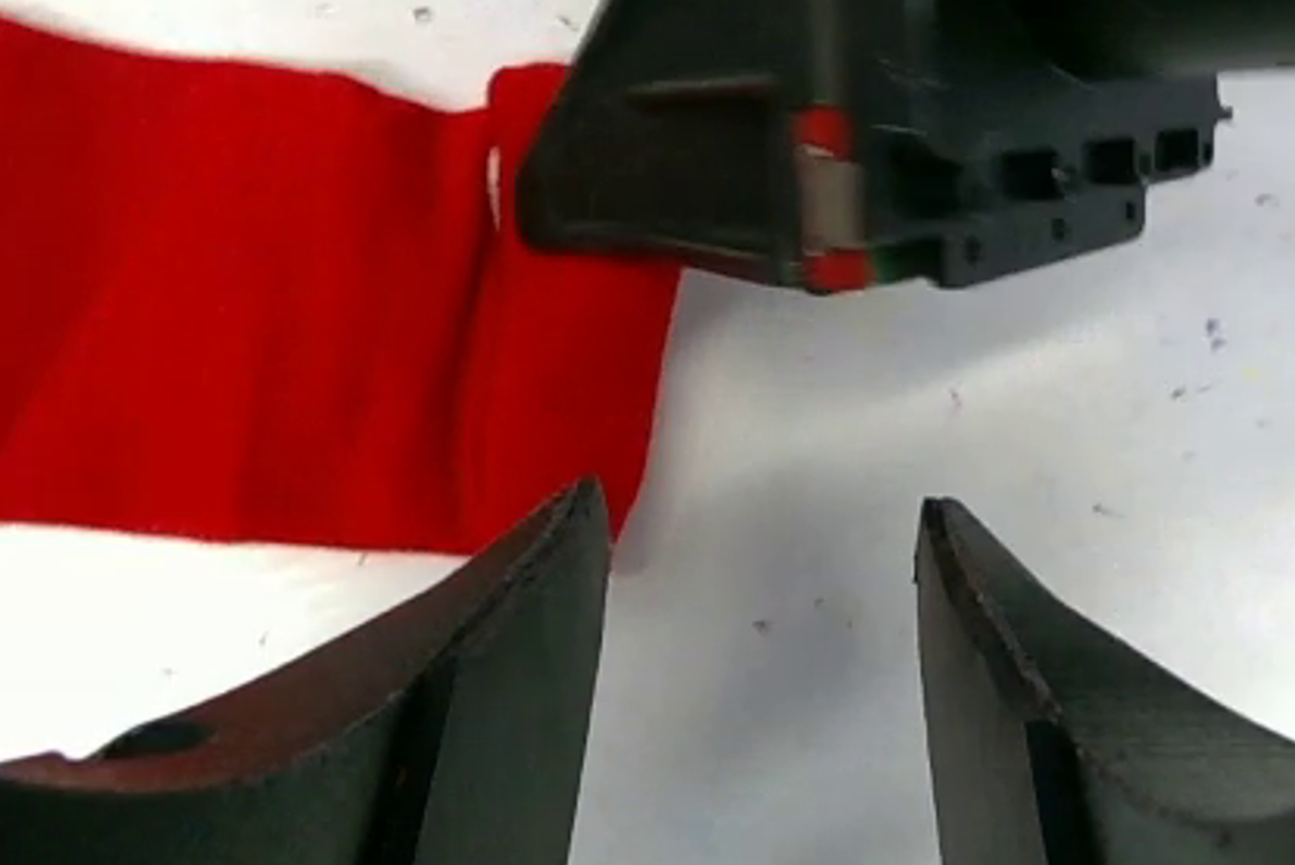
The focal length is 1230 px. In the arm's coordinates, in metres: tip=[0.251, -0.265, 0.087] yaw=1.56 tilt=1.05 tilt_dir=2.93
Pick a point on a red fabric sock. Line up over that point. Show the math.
Red fabric sock: pixel (138, 291)
Going straight down, the gripper lands at: (640, 528)
Error right in the image ≈ -0.084 m
Error up in the image ≈ 0.036 m
Image right, in the arm's axes = (cos(yaw), sin(yaw)) = (cos(1.56), sin(1.56)) = (0.011, 1.000)
Image up, in the arm's axes = (-sin(yaw), cos(yaw)) = (-1.000, 0.011)
Move = error right × image right + error up × image up = -0.084 × (0.011, 1.000) + 0.036 × (-1.000, 0.011) = (-0.037, -0.084) m
Target = tip + move = (0.251, -0.265) + (-0.037, -0.084) = (0.214, -0.349) m
Distance to move = √((-0.037)² + (-0.084)²) = 0.092 m
Lined up already (within 0.02 m)? 0.092 ≥ 0.02, so no
